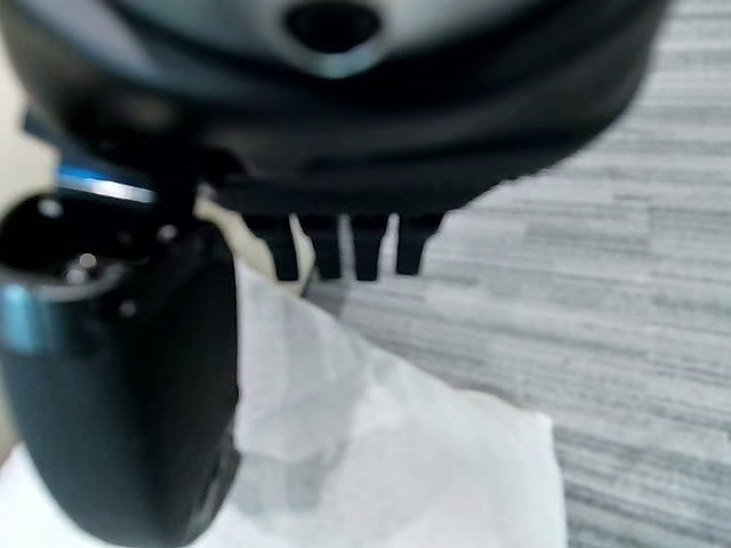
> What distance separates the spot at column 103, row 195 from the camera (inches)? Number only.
2.5
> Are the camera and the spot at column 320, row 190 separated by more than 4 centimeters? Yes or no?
yes
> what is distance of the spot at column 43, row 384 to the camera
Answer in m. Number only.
0.061
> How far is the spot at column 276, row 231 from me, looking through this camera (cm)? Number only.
11.0
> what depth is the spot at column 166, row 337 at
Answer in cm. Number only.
7.3
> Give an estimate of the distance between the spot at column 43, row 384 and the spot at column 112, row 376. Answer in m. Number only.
0.010
